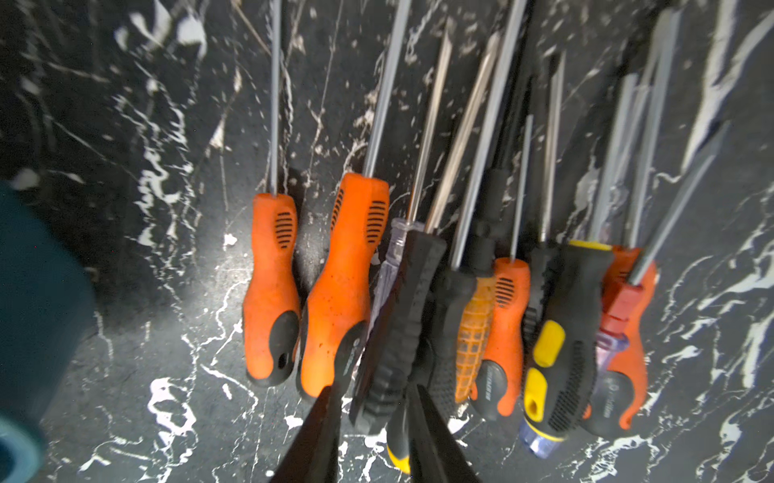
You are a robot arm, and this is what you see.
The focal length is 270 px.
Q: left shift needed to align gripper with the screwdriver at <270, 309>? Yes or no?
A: yes
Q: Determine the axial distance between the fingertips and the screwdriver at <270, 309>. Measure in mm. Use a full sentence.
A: The approach-axis offset between the TCP and the screwdriver at <270, 309> is 27 millimeters.
